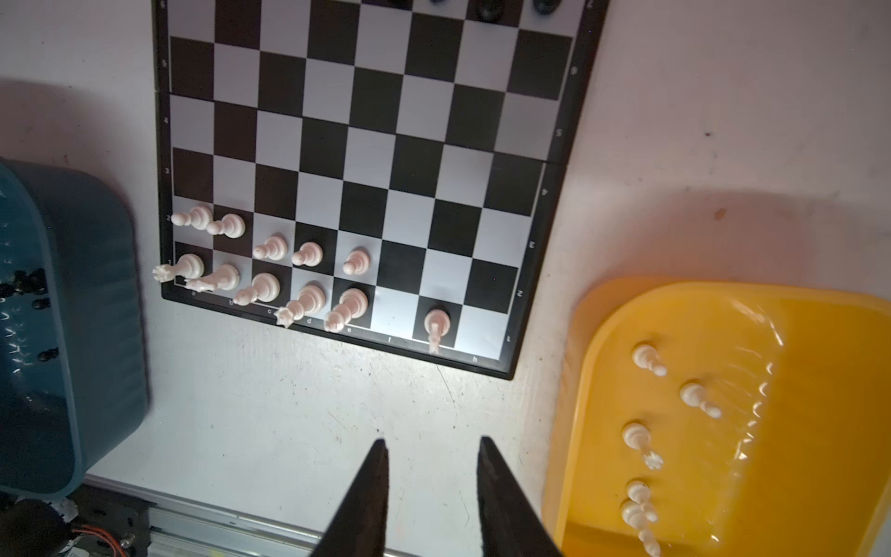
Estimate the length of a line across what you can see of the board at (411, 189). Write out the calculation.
Physical size ≈ 28.2 cm
Edges: (158, 189), (560, 189)
Apparent size = 560 - 158 = 402 px
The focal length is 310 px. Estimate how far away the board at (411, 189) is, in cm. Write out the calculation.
Distance from the camera = focal length · physical size / apparent size = 310 · 28.2 / 402 = 21.7 cm
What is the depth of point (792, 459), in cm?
20.3
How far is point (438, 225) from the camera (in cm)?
20.9
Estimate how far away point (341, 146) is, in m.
0.21
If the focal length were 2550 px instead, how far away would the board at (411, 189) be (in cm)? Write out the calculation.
Distance from the camera = focal length · physical size / apparent size = 2550 · 28.2 / 402 = 178.9 cm
